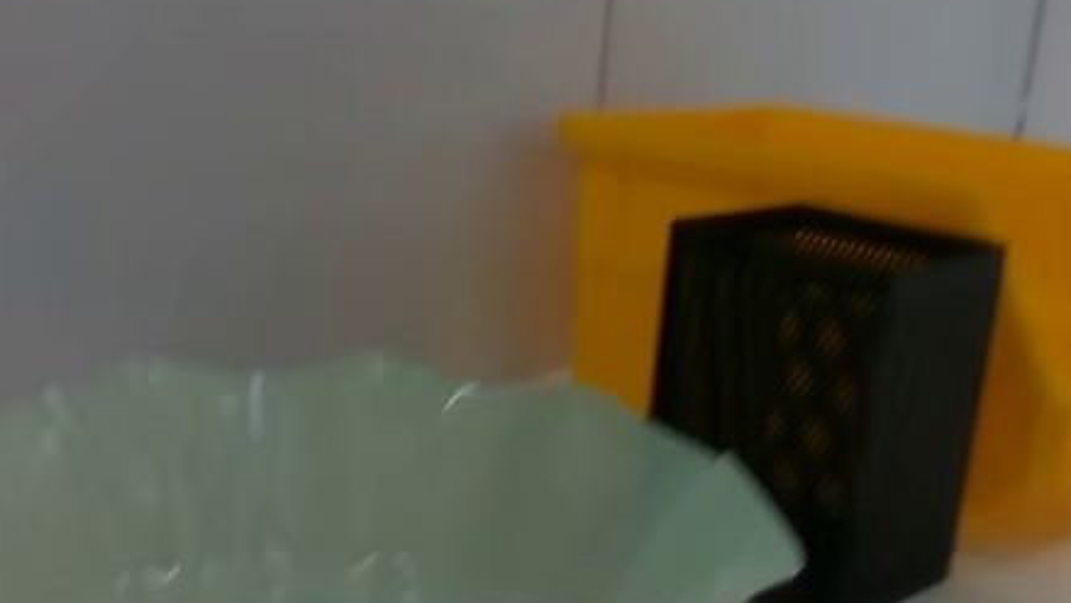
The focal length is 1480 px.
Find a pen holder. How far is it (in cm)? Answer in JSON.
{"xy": [828, 406], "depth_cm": 41.2}
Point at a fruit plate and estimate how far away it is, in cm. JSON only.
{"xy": [318, 579], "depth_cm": 43.2}
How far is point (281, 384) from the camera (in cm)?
45.4
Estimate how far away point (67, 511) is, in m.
0.41
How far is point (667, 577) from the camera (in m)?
0.39
